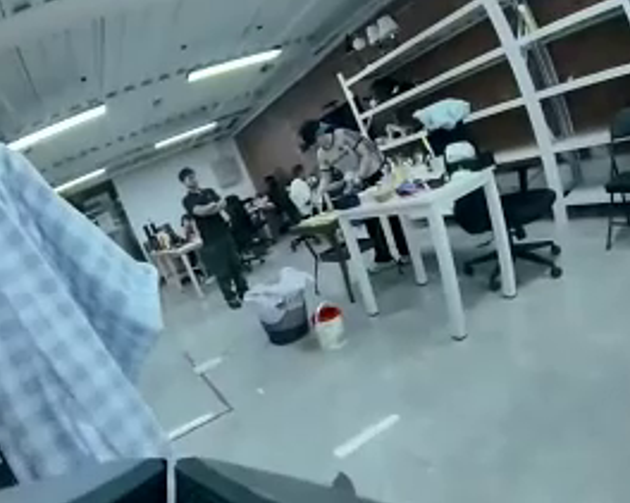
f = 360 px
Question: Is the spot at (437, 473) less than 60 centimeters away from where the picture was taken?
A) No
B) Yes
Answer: A) No

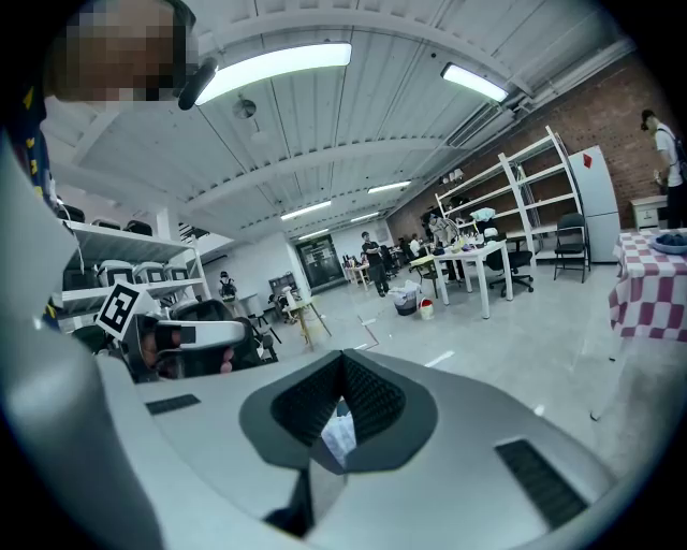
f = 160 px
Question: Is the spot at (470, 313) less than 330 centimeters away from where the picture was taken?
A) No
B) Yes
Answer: B) Yes

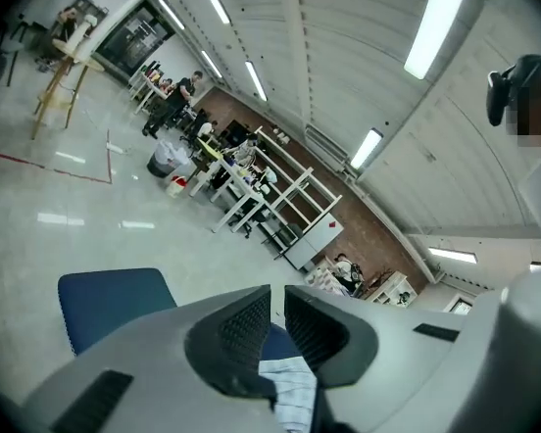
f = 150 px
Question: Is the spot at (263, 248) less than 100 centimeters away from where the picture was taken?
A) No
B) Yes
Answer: A) No

